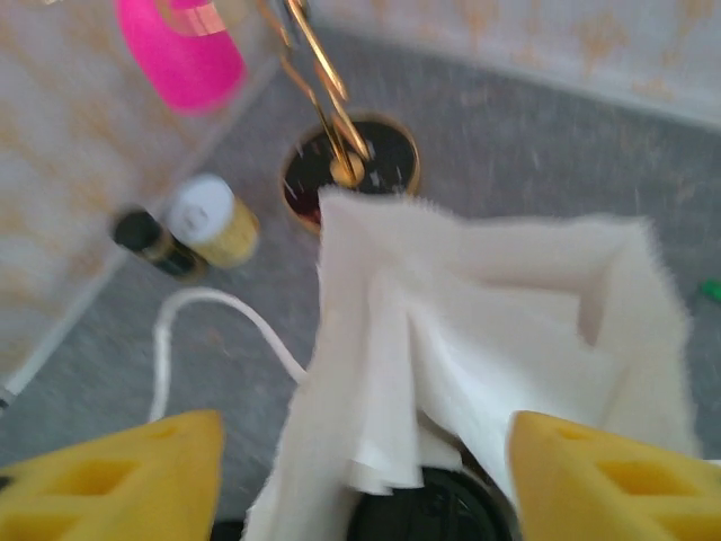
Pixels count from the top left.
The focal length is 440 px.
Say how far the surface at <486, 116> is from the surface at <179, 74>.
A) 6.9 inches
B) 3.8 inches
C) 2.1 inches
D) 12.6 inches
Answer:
D) 12.6 inches
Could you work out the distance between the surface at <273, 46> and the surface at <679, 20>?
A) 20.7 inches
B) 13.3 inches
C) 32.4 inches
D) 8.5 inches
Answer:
A) 20.7 inches
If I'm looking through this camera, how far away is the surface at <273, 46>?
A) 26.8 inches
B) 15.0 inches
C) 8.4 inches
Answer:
A) 26.8 inches
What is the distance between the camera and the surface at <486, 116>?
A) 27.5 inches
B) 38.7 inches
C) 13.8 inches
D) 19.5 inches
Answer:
D) 19.5 inches
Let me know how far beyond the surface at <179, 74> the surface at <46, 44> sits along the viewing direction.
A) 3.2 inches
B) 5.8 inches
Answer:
A) 3.2 inches
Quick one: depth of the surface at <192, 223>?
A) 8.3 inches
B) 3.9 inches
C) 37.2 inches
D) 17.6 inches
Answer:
D) 17.6 inches
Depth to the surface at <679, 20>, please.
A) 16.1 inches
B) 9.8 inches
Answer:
A) 16.1 inches
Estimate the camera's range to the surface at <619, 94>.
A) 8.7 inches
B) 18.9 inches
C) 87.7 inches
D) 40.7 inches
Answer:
B) 18.9 inches
